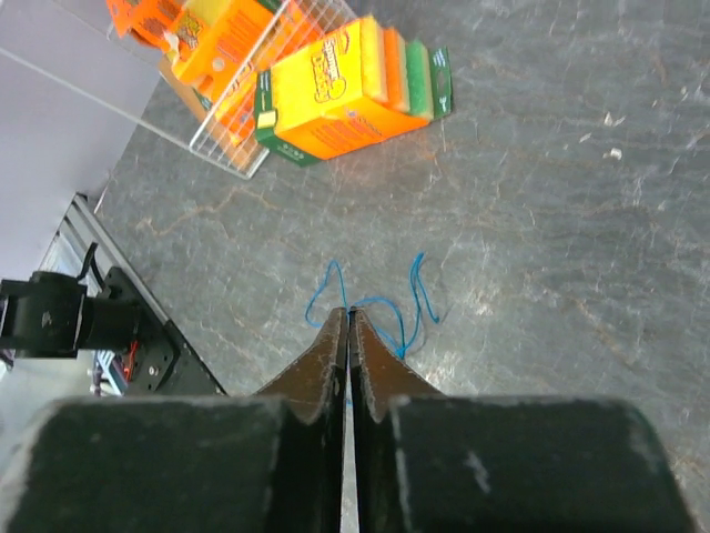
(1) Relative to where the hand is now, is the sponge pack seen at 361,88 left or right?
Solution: right
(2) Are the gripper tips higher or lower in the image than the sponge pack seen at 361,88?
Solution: lower
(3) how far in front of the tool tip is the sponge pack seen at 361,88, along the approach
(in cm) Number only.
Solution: 23.1
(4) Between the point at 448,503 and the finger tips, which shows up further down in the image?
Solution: the point at 448,503
